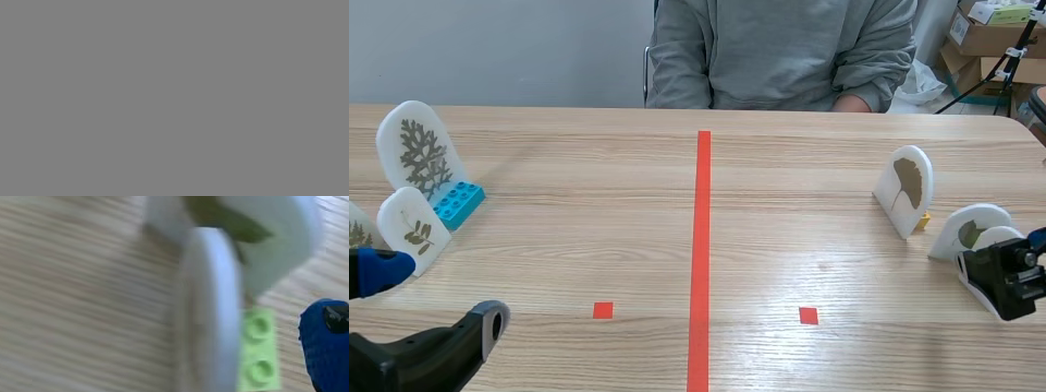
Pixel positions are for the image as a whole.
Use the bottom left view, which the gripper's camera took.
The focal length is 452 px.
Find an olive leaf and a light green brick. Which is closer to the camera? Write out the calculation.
Olive leaf: at (206, 205), depth: about 14.6 cm
Light green brick: at (259, 353), depth: about 17.9 cm
Compare the depths: 14.6 < 17.9
Closer to the camera: olive leaf
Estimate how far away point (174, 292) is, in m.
0.198
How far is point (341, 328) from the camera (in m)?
0.105
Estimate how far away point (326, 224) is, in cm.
20.8
